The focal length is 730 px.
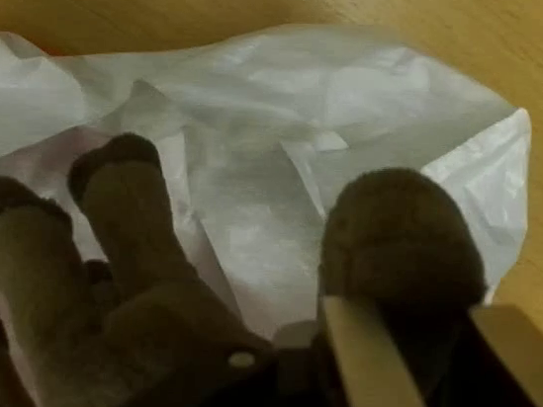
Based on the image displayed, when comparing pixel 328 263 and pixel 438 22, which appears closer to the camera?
pixel 328 263

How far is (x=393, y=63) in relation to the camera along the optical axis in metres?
0.31

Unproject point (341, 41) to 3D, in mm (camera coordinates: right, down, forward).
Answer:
(30, -69, 310)

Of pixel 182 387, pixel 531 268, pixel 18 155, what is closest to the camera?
pixel 182 387

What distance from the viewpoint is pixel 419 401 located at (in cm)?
10.0

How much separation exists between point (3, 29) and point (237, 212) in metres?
0.13

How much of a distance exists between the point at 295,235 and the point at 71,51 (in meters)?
0.13

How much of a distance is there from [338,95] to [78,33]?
0.12 metres

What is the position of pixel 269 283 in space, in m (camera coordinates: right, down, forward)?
(-0.001, 0.037, 0.339)

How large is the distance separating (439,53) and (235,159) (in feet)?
0.37

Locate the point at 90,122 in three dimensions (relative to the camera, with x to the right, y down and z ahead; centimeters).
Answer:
(-7.4, -3.3, 29.4)

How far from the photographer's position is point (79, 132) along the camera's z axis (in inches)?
12.09

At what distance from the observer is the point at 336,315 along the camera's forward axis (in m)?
0.13

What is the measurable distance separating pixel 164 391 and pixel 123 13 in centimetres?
24.5

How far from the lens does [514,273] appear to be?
41.4 centimetres

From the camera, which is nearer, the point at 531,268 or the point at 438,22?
the point at 438,22

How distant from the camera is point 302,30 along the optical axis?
31.2cm

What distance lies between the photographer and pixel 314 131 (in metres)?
0.32

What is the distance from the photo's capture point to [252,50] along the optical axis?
0.30 m

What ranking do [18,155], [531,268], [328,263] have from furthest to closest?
[531,268] → [18,155] → [328,263]

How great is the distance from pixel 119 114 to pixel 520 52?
19.6 cm

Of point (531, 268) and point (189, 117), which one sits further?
point (531, 268)

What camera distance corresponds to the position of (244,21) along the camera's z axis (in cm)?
32.9
